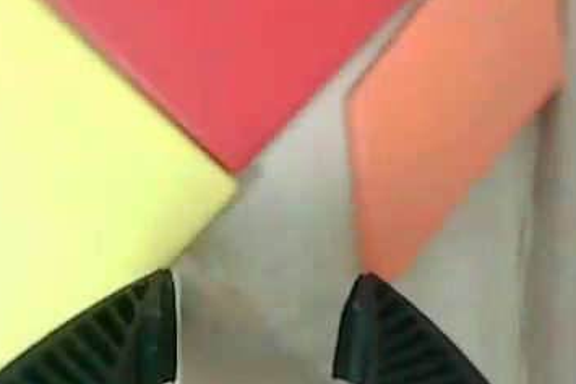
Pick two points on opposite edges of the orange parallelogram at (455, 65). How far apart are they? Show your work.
Actual size ≈ 2.8 cm
Edges: (404, 24), (524, 120)
Size in the image = √((524 - 404)² + (120 - 24)²) = 154 px
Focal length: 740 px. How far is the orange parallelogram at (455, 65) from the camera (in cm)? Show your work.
Distance = focal length × actual size / size in the image = 740 × 2.8 / 154 = 13.5 cm
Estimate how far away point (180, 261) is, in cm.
13.9
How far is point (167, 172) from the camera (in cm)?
13.5
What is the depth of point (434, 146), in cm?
13.4
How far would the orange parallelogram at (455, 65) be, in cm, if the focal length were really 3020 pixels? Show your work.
Distance = focal length × actual size / size in the image = 3020 × 2.8 / 154 = 54.9 cm
